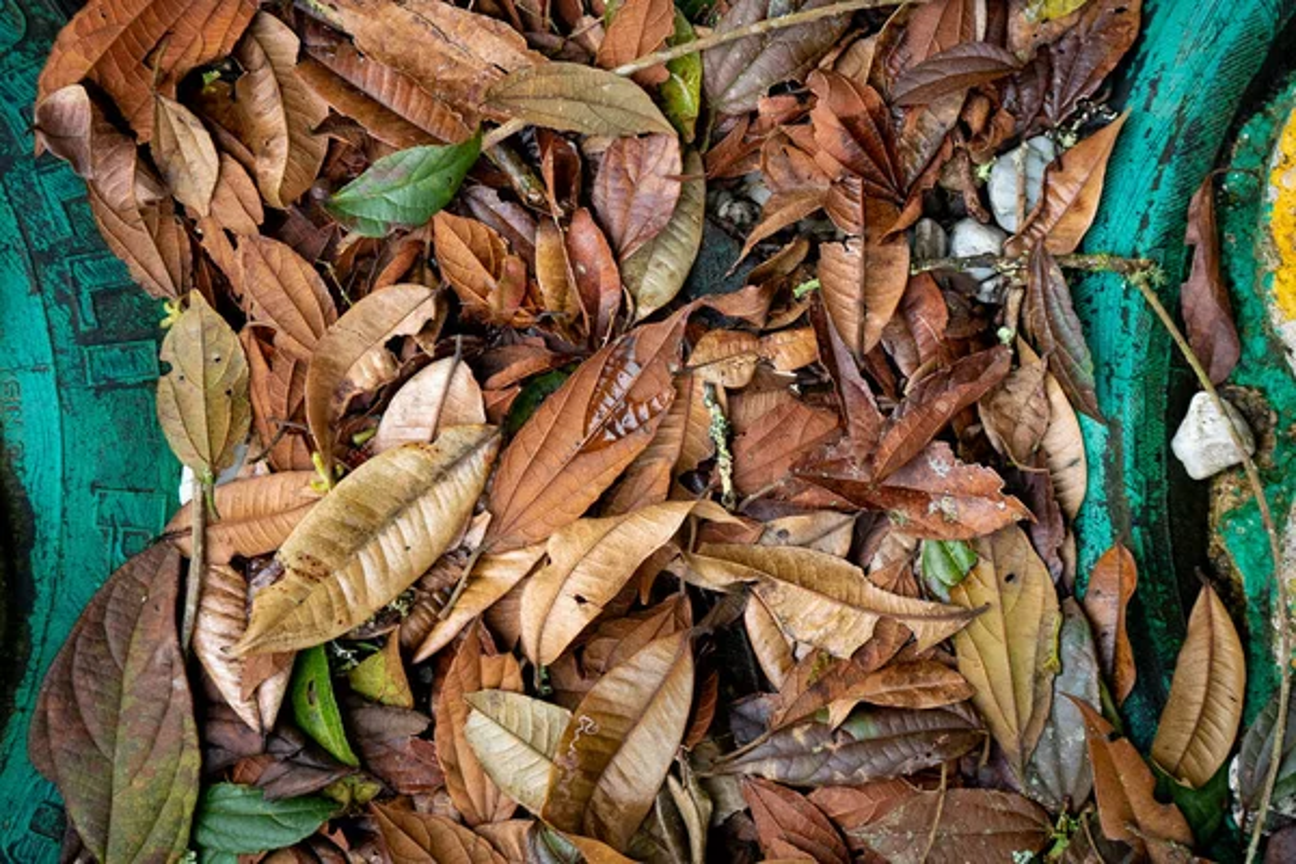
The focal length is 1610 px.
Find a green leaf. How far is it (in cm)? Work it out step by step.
Pixel: (405, 186)
Edge pixels: (340, 219), (480, 150)
Size in pixels = √((480 - 340)² + (219 - 150)²) = 156 px
True size ≈ 7.0 cm
Distance = focal length · true size / size in pixels = 1610 · 7.0 / 156 = 72.2 cm
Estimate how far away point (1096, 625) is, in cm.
69.4
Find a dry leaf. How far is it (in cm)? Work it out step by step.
Pixel: (370, 538)
Edge pixels: (238, 651), (493, 428)
Size in pixels = √((493 - 238)² + (651 - 428)²) = 339 px
True size ≈ 14.6 cm
Distance = focal length · true size / size in pixels = 1610 · 14.6 / 339 = 69.3 cm
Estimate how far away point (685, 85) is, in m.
0.72
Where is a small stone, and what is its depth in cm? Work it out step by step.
Pixel: (1009, 180)
Edge pixels: (996, 221), (1044, 137)
Size in pixels = √((1044 - 996)² + (221 - 137)²) = 97 px
True size ≈ 4.2 cm
Distance = focal length · true size / size in pixels = 1610 · 4.2 / 97 = 69.7 cm
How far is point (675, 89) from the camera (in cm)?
72.0
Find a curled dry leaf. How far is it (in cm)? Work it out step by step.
Pixel: (821, 597)
Edge pixels: (690, 558), (960, 629)
Size in pixels = √((960 - 690)² + (629 - 558)²) = 279 px
True size ≈ 12.0 cm
Distance = focal length · true size / size in pixels = 1610 · 12.0 / 279 = 69.2 cm
